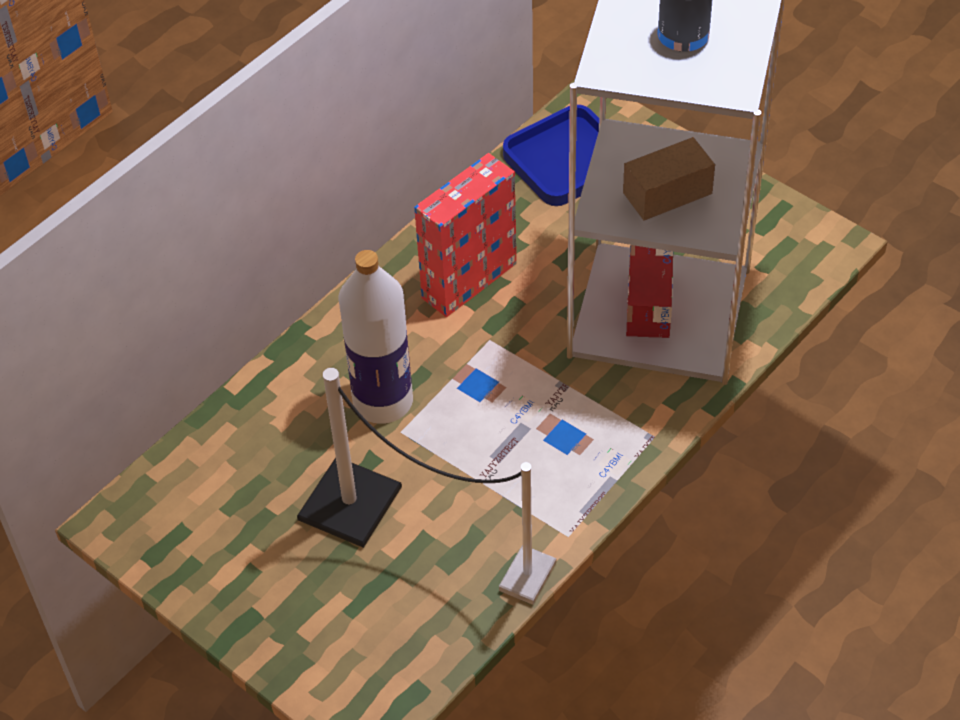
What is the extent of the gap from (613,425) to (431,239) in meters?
0.374

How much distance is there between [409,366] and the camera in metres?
2.672

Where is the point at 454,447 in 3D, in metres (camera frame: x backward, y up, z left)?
(-2.684, -0.124, 0.036)

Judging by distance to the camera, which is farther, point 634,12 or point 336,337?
point 336,337

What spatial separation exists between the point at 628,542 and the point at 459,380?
74.1 centimetres

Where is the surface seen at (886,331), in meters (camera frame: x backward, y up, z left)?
(-3.647, 0.055, -0.786)

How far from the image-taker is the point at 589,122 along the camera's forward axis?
3068 millimetres

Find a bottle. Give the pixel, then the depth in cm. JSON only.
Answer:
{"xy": [376, 341], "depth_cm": 256.5}

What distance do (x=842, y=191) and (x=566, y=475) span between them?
4.813 ft

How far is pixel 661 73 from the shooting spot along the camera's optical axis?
7.736ft

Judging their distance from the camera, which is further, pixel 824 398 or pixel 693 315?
pixel 824 398

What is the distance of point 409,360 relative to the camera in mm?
2672

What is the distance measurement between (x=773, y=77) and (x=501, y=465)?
2.147 feet

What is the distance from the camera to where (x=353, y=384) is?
8.762 ft

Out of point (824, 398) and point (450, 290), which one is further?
point (824, 398)

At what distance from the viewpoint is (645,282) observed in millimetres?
2753

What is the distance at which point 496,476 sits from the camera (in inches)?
104.38

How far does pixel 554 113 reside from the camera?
120.34 inches
